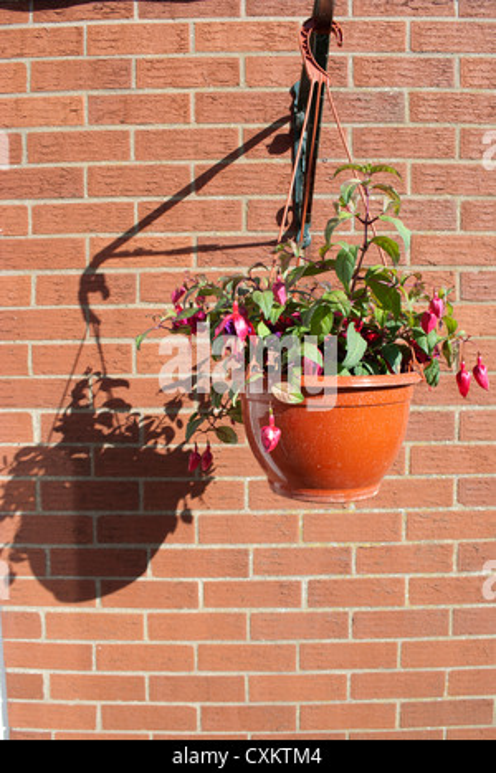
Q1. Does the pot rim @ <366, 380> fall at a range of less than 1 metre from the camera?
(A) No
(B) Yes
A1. A

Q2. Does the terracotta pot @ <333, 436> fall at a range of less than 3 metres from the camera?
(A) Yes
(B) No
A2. A

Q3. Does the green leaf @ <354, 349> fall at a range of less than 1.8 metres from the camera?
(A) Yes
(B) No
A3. A

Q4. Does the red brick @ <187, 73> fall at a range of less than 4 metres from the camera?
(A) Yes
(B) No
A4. A

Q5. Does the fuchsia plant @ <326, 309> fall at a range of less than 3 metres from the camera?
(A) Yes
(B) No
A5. A

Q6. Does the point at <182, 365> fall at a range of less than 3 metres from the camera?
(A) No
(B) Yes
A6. B

